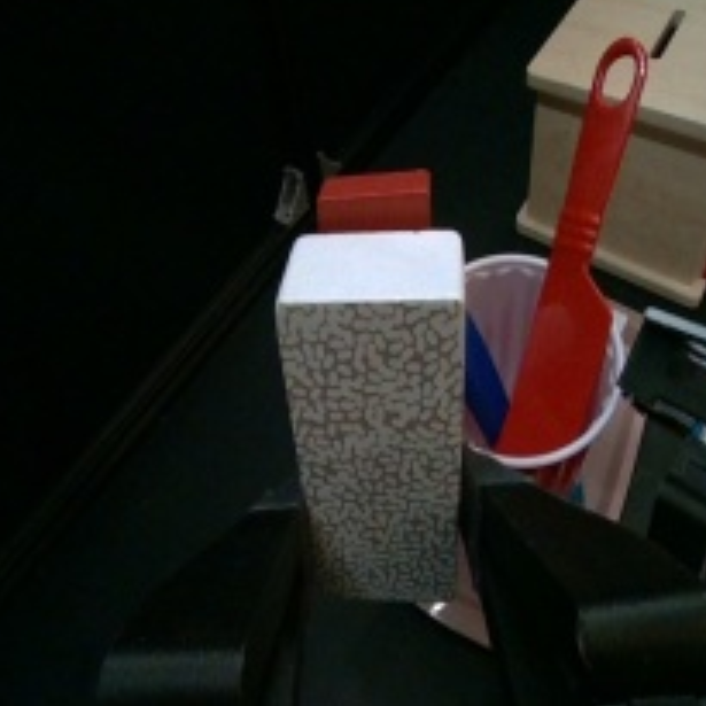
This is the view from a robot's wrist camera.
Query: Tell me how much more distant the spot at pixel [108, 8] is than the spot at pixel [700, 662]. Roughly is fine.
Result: 27 centimetres
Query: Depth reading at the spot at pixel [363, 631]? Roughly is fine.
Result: 31 centimetres
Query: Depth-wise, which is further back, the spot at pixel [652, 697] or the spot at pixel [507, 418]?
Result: the spot at pixel [507, 418]
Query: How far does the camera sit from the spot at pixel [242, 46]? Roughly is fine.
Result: 42 centimetres
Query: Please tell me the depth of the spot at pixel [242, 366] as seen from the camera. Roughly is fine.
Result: 43 centimetres
